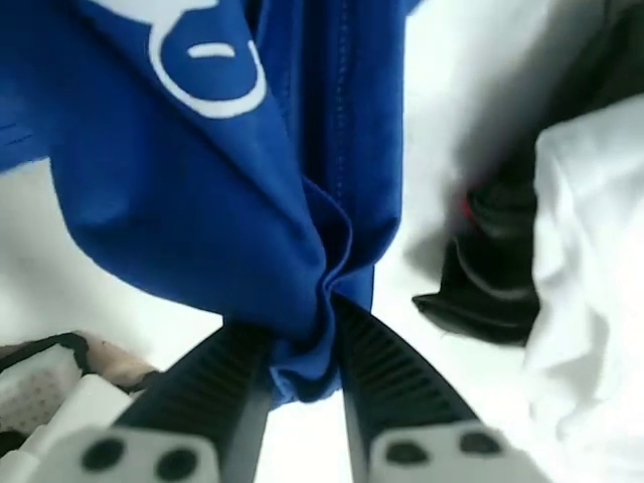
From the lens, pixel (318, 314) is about 12.5 cm away.
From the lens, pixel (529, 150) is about 15.6 cm away.
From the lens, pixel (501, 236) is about 15.9 cm away.
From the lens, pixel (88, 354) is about 25.5 cm away.
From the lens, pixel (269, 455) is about 27.7 cm away.
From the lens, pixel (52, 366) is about 24.3 cm away.
